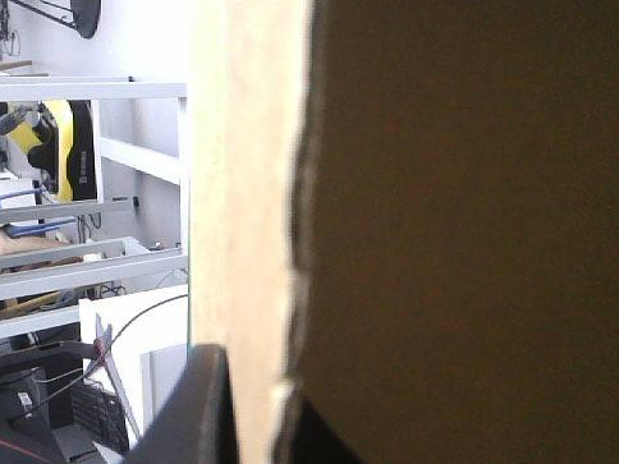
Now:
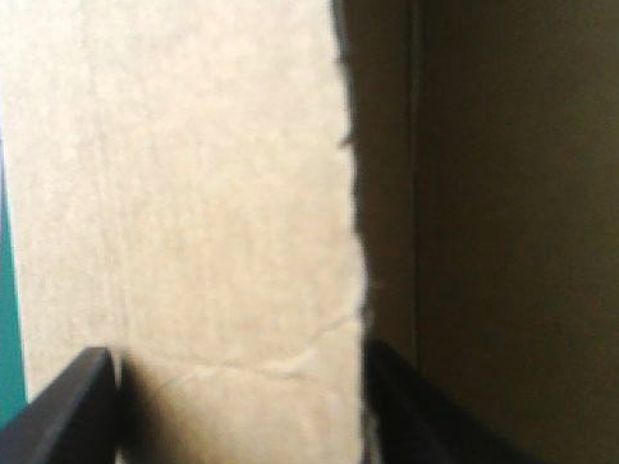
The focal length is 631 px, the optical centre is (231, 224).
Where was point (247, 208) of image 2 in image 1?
moved
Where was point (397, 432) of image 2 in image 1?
on the gripper
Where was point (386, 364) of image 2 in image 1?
on the gripper
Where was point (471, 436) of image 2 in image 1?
on the gripper
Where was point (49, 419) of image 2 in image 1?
on the gripper
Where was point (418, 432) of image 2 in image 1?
on the gripper
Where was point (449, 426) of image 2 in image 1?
on the gripper
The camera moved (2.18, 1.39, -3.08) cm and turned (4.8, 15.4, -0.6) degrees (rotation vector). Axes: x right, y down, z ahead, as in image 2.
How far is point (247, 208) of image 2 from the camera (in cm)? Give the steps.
In image 1: it moved, so can't triangulate
Estimated depth ≈ 9.3 cm
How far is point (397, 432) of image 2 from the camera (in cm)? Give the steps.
In image 1: it moves with the camera, so can't triangulate
Estimated depth ≈ 9.4 cm
